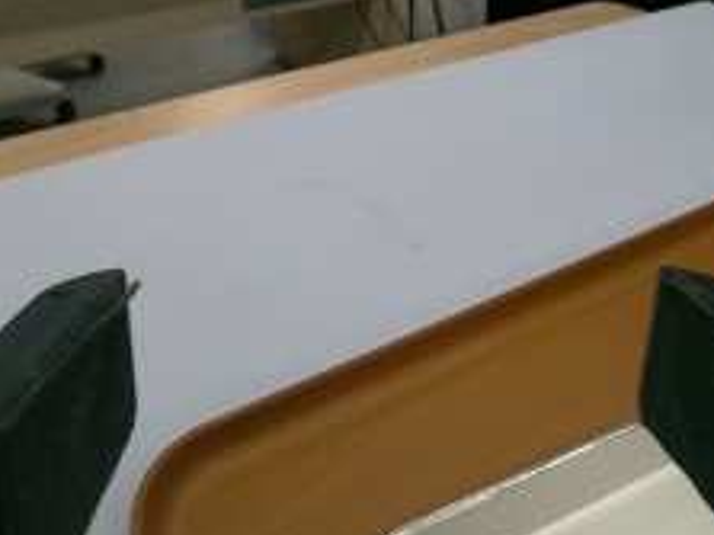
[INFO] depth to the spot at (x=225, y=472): 21 centimeters
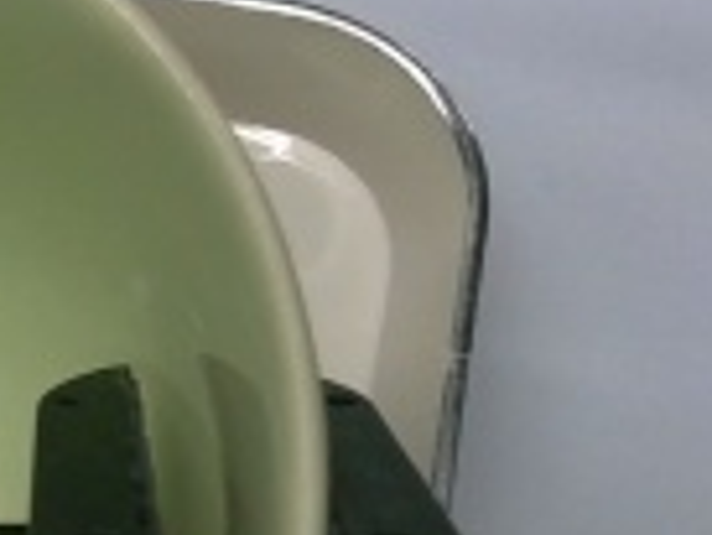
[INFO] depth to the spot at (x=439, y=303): 14 centimeters
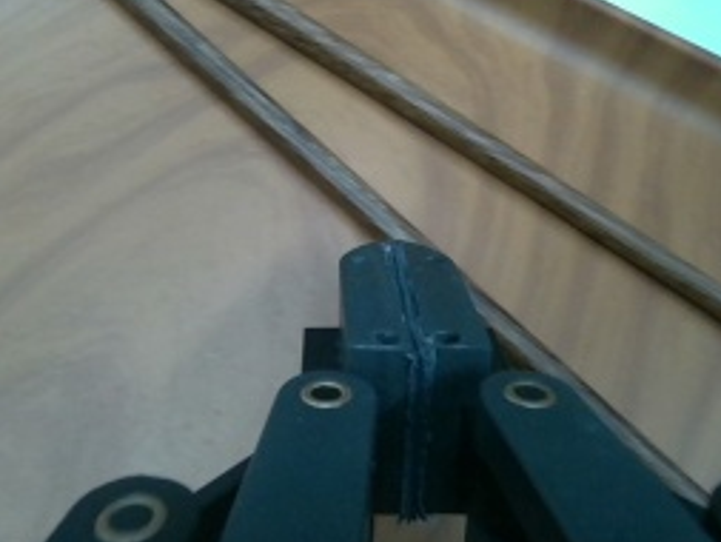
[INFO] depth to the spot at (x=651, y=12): 16 centimeters
